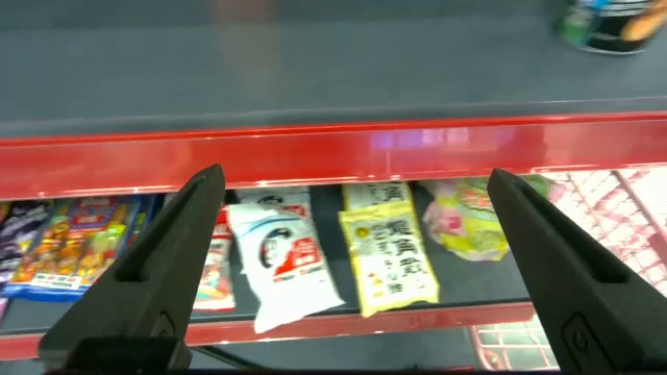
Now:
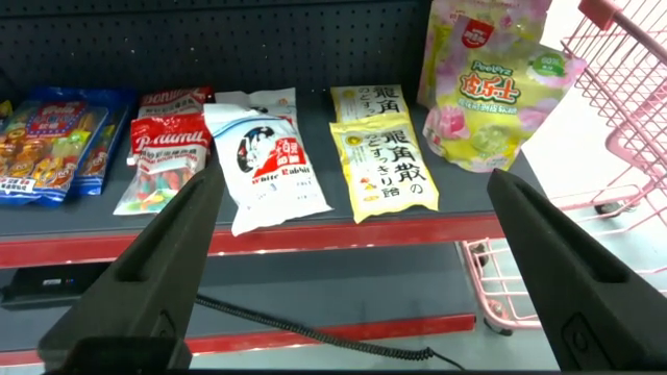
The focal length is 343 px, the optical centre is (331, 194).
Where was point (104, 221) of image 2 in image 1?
hidden
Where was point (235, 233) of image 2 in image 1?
[258, 329]
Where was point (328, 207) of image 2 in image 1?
[341, 301]
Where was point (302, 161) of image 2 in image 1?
[317, 260]
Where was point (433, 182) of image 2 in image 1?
[433, 275]
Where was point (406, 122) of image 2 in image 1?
[410, 210]
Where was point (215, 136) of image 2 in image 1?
[239, 237]
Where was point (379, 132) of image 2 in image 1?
[385, 222]
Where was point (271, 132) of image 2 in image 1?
[289, 233]
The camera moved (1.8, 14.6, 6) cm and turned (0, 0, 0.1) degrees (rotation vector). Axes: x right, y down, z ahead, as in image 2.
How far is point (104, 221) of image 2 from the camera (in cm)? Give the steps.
In image 1: hidden, so can't triangulate
Depth ≈ 45.5 cm
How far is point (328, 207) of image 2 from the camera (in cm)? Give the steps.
In image 1: (341, 301)
Lens distortion: small
Corrected for the turn = (341, 301) rotated by (0, 0, -0.1) degrees = (341, 301)
Parallax in y = 301 − 207 = 94 px
Pixels from centre = 301 − 194 = 107 px
Depth = (focal length × move down − pixels from centre × move ahead) ÷ parallax = (343 × 14.6 − 107 × 6) ÷ 94 = (5007.8 − 642) ÷ 94 = 4365.8 ÷ 94 = 46.4 cm
